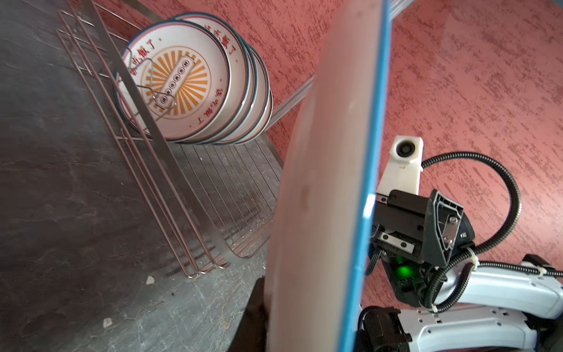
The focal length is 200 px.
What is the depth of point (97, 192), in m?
0.230
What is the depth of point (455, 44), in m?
0.665
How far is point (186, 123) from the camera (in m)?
0.302
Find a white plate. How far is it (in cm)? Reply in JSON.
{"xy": [171, 39], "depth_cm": 31.2}
